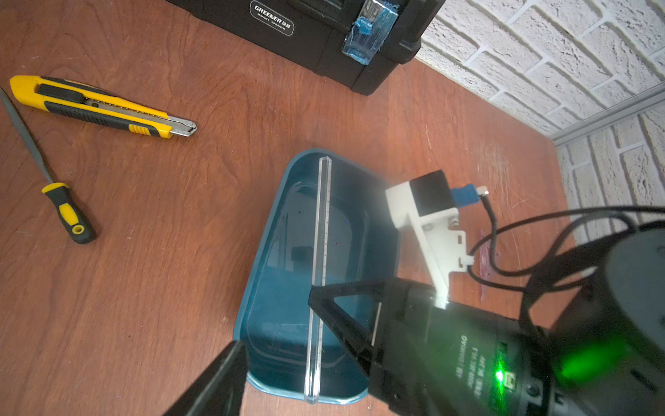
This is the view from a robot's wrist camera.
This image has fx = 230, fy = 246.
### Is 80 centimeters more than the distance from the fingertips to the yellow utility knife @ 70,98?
yes

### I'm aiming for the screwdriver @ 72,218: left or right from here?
left

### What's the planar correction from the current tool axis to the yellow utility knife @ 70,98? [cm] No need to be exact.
27 centimeters to the left and 8 centimeters up

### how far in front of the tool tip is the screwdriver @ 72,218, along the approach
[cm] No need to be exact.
roughly 13 centimeters

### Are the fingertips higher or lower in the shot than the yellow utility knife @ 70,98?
lower

